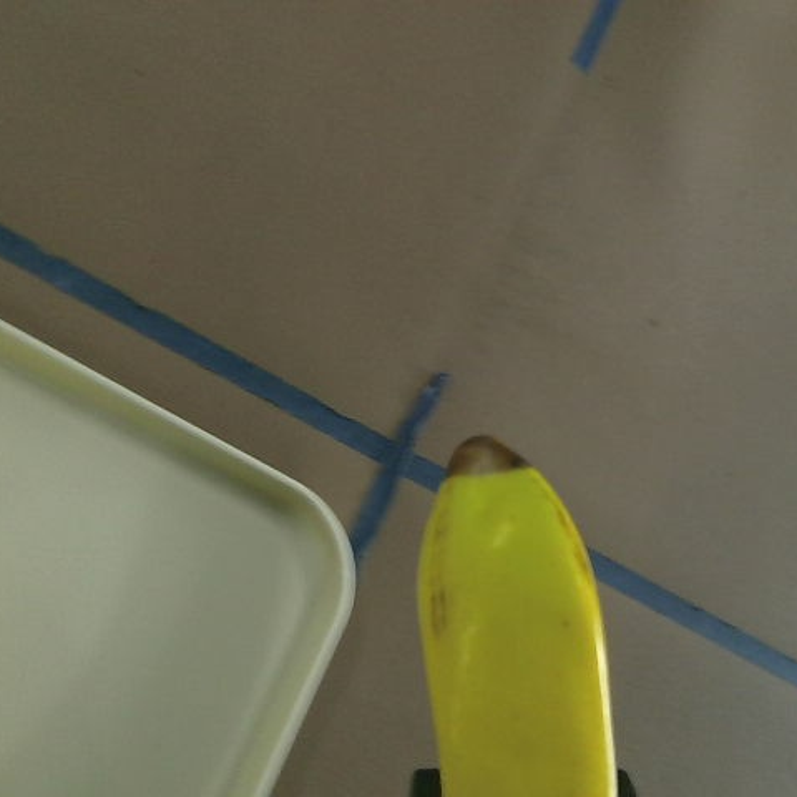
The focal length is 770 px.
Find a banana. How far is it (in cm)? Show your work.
Location: (508, 601)
Endpoints: (421, 627), (600, 612)
Size in pixels = sqrt((600 - 421)^2 + (627 - 612)^2) = 180 px
Actual size: about 3.0 cm
Depth = focal length * actual size / size in pixels = 770 * 3.0 / 180 = 12.8 cm
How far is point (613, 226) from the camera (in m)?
0.35
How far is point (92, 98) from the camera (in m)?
0.27
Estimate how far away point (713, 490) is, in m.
0.35
